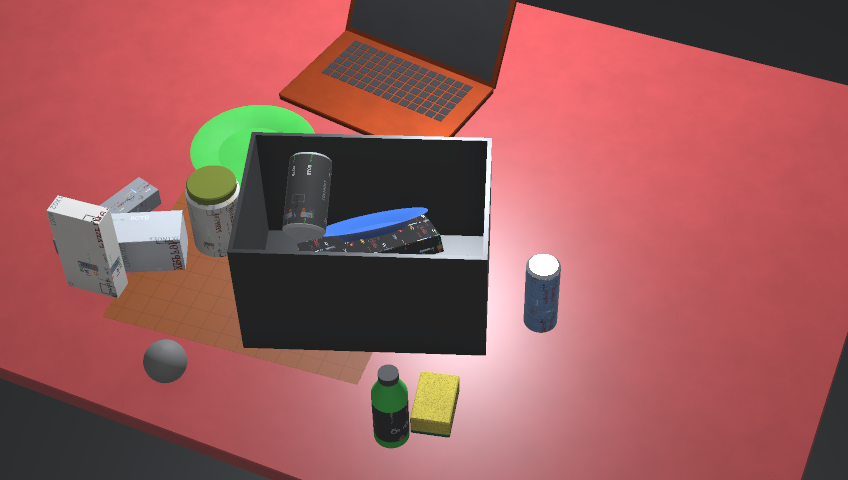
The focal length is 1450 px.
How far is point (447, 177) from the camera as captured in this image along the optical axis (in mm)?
2337

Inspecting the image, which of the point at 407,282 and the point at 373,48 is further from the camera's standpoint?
the point at 373,48

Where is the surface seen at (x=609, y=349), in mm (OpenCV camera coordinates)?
(289, 171, 2264)

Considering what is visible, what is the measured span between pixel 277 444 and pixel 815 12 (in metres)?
2.58

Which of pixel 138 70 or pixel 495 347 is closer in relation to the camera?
pixel 495 347

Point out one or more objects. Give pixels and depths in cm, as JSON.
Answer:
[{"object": "ball", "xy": [165, 361], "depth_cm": 218.9}, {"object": "can", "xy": [307, 195], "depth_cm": 219.3}]

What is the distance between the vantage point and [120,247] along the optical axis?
7.707 feet

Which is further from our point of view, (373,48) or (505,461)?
(373,48)

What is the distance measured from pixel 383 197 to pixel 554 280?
343mm

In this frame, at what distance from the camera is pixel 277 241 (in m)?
2.43

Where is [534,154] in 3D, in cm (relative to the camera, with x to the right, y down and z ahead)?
(19.5, -15.1, 257.1)

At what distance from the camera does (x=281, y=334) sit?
225.1 cm

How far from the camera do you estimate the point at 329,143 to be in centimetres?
229.7

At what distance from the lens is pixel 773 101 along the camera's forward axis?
104.55 inches

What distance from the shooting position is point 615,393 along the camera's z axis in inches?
86.81

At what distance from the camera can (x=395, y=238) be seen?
2.26 meters

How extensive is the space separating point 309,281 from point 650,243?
1.996ft

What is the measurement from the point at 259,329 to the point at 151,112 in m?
0.61
